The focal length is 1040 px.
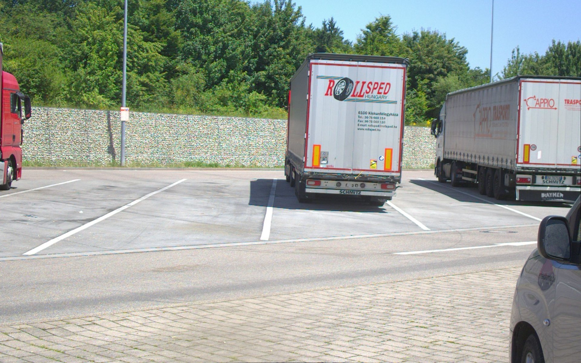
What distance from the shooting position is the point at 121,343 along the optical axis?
7.62m

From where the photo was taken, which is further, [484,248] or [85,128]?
[85,128]

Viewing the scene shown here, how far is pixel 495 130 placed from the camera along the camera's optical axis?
36580 millimetres

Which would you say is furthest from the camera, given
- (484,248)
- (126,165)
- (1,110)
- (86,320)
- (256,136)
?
(256,136)

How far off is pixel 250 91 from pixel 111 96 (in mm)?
10069

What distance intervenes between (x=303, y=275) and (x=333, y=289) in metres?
1.39

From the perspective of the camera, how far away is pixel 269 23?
5962cm

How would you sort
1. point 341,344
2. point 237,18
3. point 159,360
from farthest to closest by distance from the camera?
point 237,18 > point 341,344 > point 159,360

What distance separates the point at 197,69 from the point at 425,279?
43.5m

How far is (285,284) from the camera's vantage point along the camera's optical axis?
12.1m

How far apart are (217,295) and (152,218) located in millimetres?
11625

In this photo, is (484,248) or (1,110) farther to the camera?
(1,110)

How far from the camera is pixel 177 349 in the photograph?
24.4 feet

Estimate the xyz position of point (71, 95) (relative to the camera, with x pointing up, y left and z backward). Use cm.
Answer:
(384, 1018, -4869)

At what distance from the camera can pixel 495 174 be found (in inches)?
1443

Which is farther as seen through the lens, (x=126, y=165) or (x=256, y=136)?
(x=256, y=136)

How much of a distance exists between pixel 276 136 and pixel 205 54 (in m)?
5.90

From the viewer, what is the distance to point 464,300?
405 inches

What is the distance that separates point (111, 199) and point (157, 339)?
64.5ft

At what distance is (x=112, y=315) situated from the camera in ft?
28.9

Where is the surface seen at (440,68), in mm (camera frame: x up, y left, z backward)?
(7425, -10347, -70657)

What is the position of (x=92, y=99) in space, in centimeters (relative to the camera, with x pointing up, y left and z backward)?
(379, 951, -5021)

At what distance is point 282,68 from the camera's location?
192 ft
